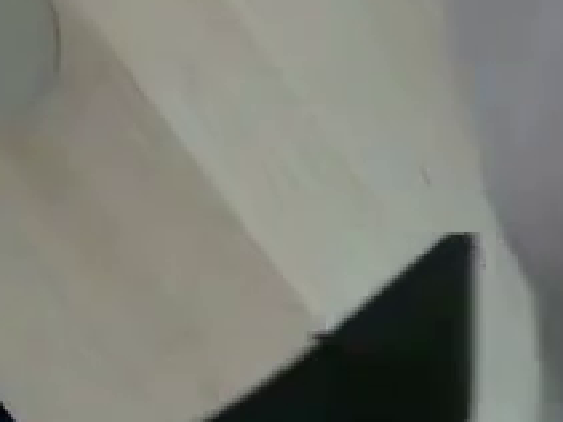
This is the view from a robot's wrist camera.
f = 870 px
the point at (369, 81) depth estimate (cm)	21.6
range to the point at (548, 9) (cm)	11.4
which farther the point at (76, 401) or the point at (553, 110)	point at (76, 401)
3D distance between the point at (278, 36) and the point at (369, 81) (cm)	2.9
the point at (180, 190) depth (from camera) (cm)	27.8
